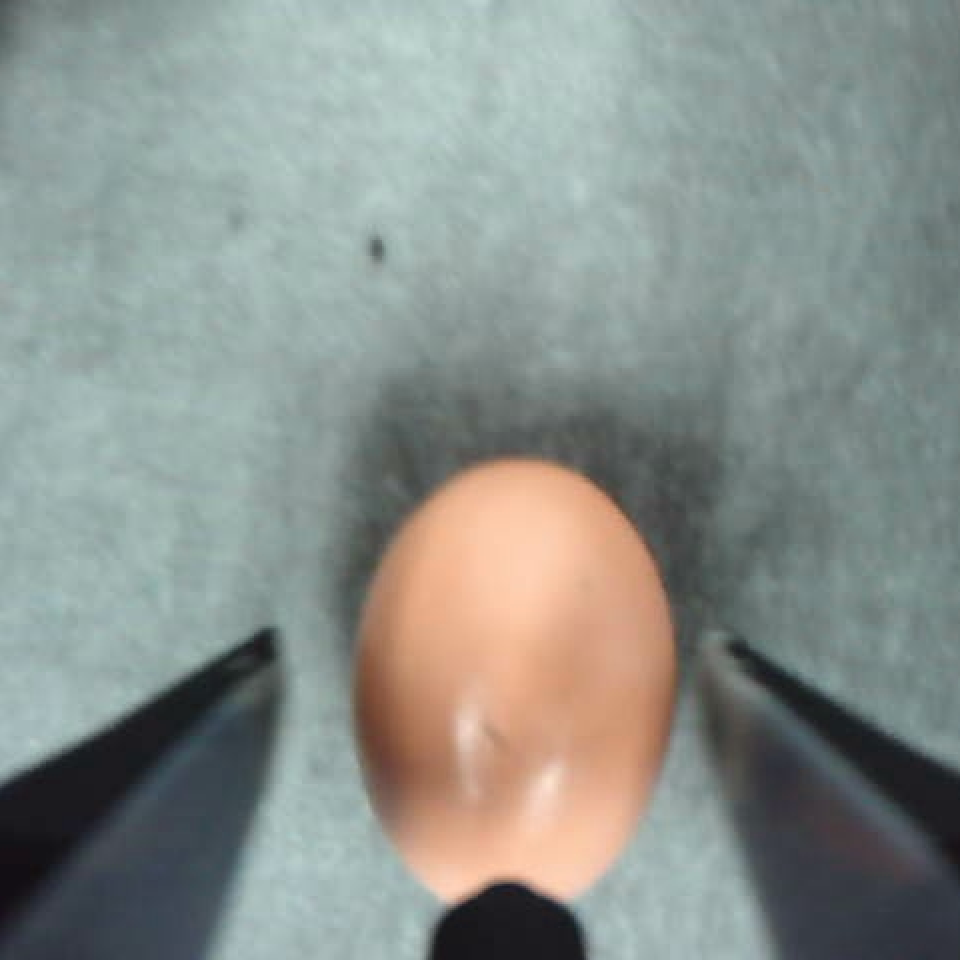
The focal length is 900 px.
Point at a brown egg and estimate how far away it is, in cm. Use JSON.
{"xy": [515, 681], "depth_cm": 10.7}
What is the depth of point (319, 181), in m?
0.15
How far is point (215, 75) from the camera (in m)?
0.15
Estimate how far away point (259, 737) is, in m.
0.12
